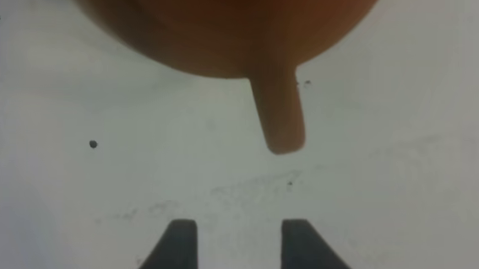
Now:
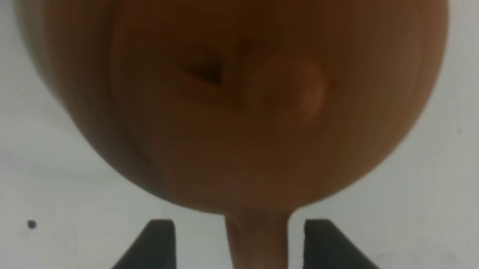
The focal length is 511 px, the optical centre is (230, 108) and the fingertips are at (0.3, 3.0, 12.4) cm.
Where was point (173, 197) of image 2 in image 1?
[189, 65]
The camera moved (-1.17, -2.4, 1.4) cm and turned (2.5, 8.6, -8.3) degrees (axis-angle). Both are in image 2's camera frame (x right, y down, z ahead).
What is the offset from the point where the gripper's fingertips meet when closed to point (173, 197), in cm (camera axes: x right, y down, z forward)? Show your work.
Same point in image 1: (189, 65)
Lens distortion: small
Corrected for the turn = (189, 65) rotated by (-2.5, -8.6, 8.3) degrees = (116, 75)
Shift in y = 75 - 197 = -122 px
Pixels from centre = 75 - 108 = -33 px
Depth = (focal length * move down - pixels from centre * move ahead) / shift = (511 * (-2.4) - (-33) * 1.4) / (-122) = (-1226.4 - (-46.2)) / (-122) = -1180.2 / (-122) = 9.7 cm
Right of the camera = (x - centre x) * depth / focal length = (173 - 230) * 9.7 / 511 = -1.1 cm
Down from the camera = (y - centre y) * depth / focal length = (197 - 108) * 9.7 / 511 = 1.7 cm
Offset = (right, down, depth) - fingertips = (-1.1, 1.7, 9.7) - (0.3, 3.0, 12.4) = (-1.4, -1.3, -2.7) cm
Between the fingers? no
